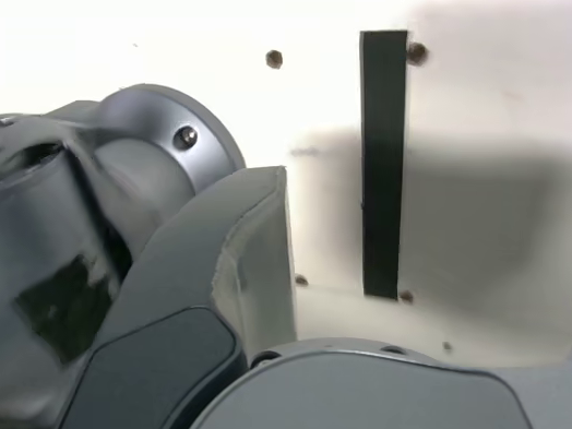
- Where along the depth axis is point (547,299), counting from the camera?
(A) 47 cm
(B) 10 cm
(C) 100 cm
(D) 22 cm
- D
- Let me know the depth of point (510,155).
(A) 19 cm
(B) 33 cm
- A
- how far away is point (377,165) from the camera in this shot
(A) 5 cm
(B) 10 cm
(C) 44 cm
(D) 21 cm
- D
- How far is point (510,167) from me, looking through this camera?
(A) 57 cm
(B) 19 cm
(C) 33 cm
(D) 11 cm
- B
- what depth is point (134,43) at
(A) 39 cm
(B) 22 cm
- B
